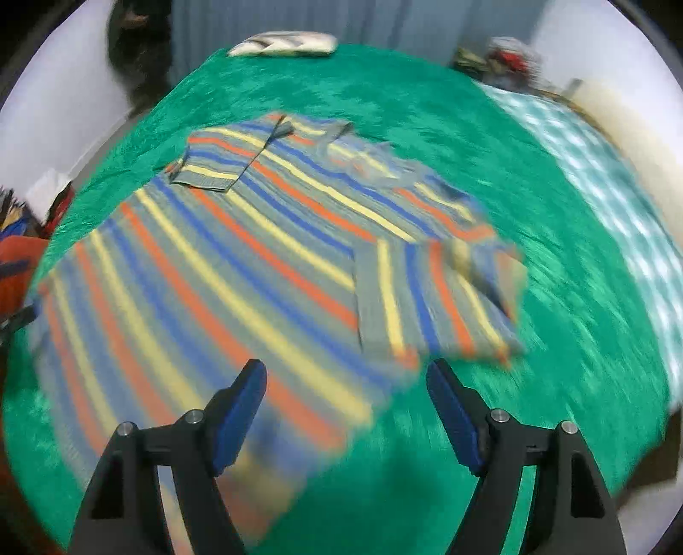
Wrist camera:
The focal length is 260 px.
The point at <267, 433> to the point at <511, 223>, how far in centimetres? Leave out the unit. 37.4
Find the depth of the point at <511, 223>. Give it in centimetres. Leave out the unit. 30.2
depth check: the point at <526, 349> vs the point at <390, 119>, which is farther point at <390, 119>
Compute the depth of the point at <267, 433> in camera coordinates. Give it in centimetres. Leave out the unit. 14.7
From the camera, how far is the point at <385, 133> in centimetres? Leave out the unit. 35.2
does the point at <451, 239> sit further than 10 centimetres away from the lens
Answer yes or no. Yes.
